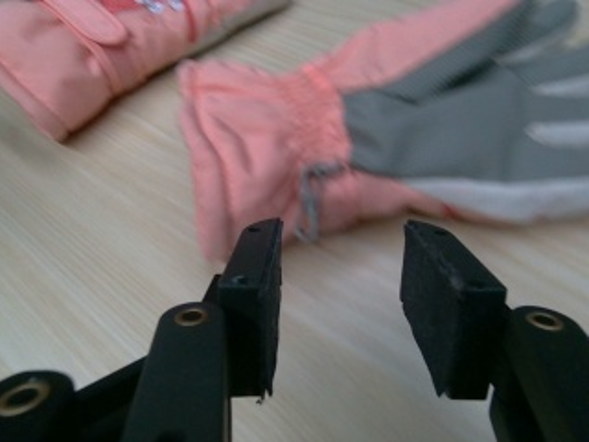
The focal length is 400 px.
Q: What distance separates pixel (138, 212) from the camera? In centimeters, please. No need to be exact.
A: Around 20 centimeters
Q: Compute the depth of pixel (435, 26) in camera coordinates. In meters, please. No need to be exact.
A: Around 0.17 meters
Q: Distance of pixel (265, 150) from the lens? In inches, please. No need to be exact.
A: Around 6 inches
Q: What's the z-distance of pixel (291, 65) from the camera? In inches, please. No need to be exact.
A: Around 10 inches
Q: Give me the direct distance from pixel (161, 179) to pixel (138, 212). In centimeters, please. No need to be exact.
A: Around 2 centimeters
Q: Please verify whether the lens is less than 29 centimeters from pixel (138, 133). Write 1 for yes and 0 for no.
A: 1
